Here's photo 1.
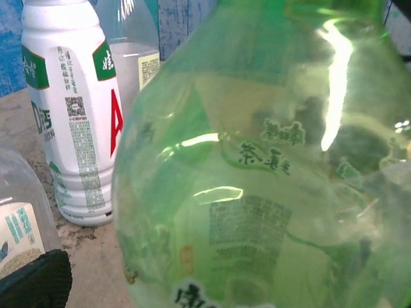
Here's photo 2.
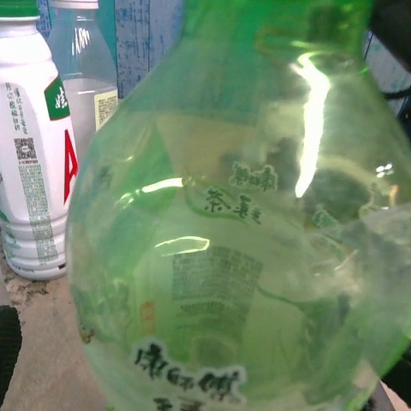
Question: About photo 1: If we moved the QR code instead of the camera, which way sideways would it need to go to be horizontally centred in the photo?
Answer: right

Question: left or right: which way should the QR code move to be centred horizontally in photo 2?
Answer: right

